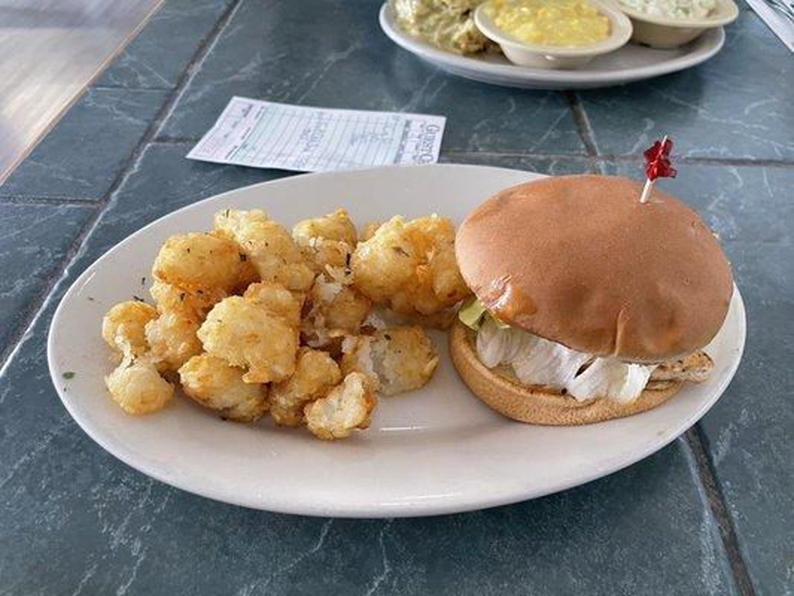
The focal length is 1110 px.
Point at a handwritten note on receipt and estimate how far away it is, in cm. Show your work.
Location: (316, 139)
Edges: (203, 139), (438, 139)
Apparent size = 438 − 203 = 235 px
Real size ≈ 14.1 cm
Depth = focal length × real size / apparent size = 1110 × 14.1 / 235 = 66.6 cm
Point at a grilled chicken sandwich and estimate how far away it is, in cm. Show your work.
Location: (587, 298)
Edges: (453, 328), (730, 271)
Apparent size = √((730 − 453)² + (328 − 271)²) = 283 px
Real size ≈ 11.3 cm
Depth = focal length × real size / apparent size = 1110 × 11.3 / 283 = 44.3 cm
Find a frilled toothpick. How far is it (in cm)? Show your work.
Location: (657, 166)
Edges: (644, 201), (666, 136)
Apparent size = √((666 − 644)² + (201 − 136)²) = 69 px
Real size ≈ 2.8 cm
Depth = focal length × real size / apparent size = 1110 × 2.8 / 69 = 45.0 cm
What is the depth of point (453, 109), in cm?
71.0
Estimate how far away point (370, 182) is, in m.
0.574
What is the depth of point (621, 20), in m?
0.744
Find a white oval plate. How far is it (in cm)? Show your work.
Location: (399, 434)
Edges: (48, 344), (685, 428)
Apparent size = √((685 − 48)² + (428 − 344)²) = 643 px
Real size ≈ 25.1 cm
Depth = focal length × real size / apparent size = 1110 × 25.1 / 643 = 43.3 cm
